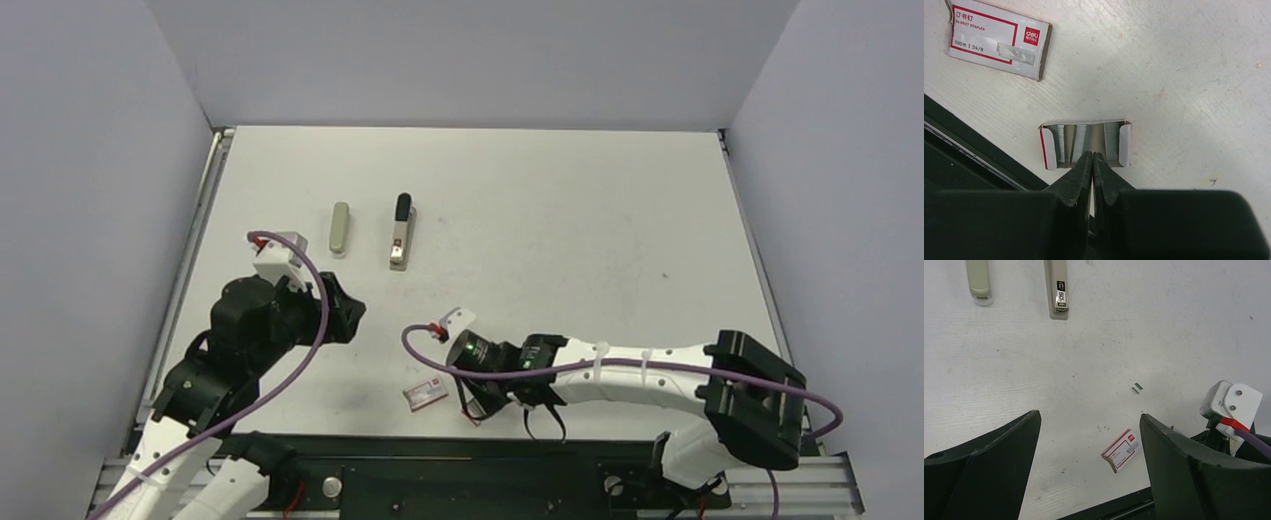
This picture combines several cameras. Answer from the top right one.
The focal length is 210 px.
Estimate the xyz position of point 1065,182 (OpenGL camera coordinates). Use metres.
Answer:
(-0.013, -0.022, -0.089)

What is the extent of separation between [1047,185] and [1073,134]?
2.36 inches

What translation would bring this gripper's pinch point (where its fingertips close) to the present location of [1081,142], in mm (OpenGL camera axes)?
(-9, 8, -26)

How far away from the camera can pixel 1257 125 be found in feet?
0.589

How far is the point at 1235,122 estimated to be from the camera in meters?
0.178

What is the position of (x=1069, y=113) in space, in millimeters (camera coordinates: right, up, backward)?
(-21, 13, -172)

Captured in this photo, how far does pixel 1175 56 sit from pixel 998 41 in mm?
126

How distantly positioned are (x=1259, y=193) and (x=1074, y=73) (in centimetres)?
20.8

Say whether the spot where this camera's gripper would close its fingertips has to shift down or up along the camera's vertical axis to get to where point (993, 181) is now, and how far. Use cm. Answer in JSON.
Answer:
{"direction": "down", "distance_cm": 3.0}

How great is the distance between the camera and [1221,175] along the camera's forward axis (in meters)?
0.196

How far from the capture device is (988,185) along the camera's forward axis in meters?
0.196

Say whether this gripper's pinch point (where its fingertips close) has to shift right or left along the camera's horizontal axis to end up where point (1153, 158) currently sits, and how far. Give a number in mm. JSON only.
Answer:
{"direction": "right", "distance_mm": 53}

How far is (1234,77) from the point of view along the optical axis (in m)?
0.165

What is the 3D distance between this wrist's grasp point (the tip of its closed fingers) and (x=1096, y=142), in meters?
0.029

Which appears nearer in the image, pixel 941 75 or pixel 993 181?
pixel 941 75

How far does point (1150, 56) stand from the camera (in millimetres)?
158

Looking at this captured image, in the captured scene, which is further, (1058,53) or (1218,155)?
(1218,155)

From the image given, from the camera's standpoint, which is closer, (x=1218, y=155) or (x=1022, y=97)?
(x=1022, y=97)

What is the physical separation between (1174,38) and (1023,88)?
11.9 centimetres

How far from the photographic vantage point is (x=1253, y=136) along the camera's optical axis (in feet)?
0.601

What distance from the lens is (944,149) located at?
0.607 feet

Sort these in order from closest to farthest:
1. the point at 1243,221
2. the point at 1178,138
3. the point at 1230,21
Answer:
the point at 1243,221
the point at 1230,21
the point at 1178,138

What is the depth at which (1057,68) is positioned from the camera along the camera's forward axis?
160 mm

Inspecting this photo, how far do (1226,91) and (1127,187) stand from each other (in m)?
0.134

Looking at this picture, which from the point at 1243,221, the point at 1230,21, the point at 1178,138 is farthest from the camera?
the point at 1178,138

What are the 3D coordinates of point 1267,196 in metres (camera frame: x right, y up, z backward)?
(0.167, -0.066, -0.206)

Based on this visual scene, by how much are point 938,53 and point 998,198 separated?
0.557ft
